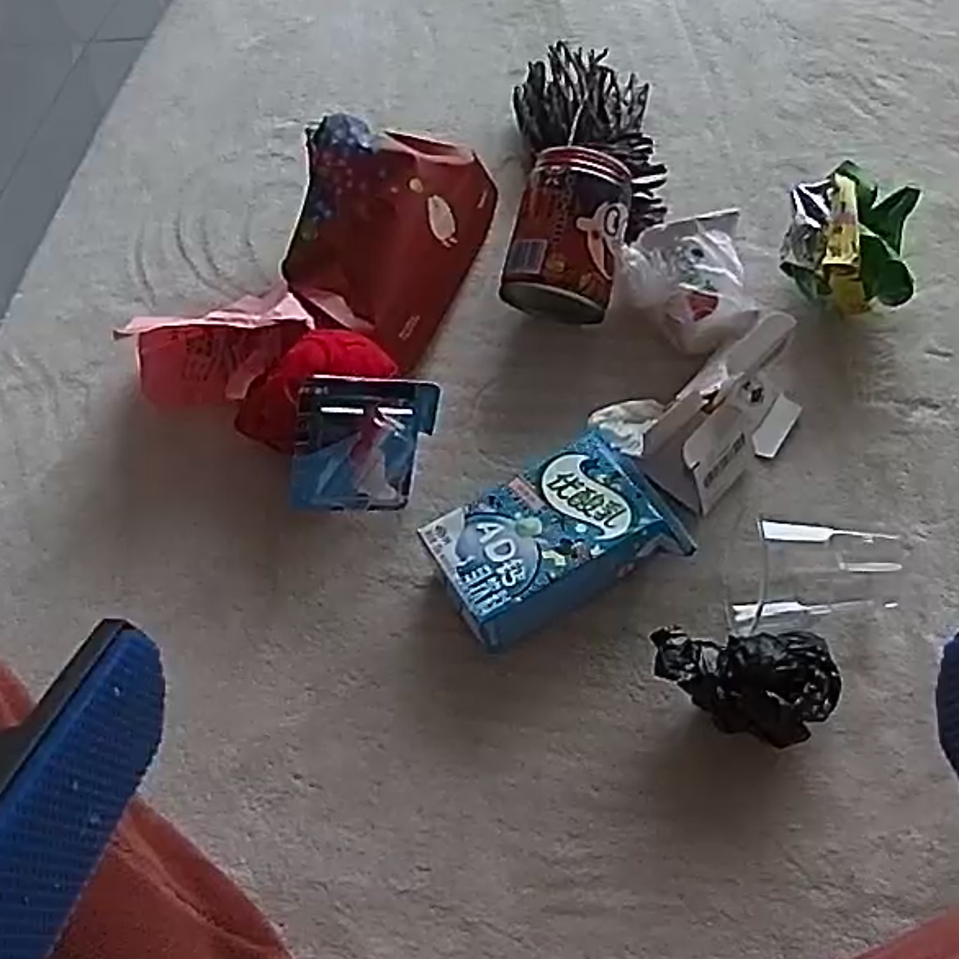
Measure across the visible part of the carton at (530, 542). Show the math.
Real span ~ 11.4 cm
Edges: (445, 585), (650, 483)
Apparent span = sqrt((650 - 445)**2 + (585 - 483)**2) = 229 px
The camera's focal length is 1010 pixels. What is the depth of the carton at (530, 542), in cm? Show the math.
Distance from the camera = focal length * real span / apparent span = 1010 * 11.4 / 229 = 50.3 cm
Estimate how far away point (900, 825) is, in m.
0.437
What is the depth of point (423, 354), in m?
0.598
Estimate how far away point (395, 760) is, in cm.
47.2
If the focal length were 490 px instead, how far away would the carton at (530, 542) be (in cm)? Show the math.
Distance from the camera = focal length * real span / apparent span = 490 * 11.4 / 229 = 24.4 cm
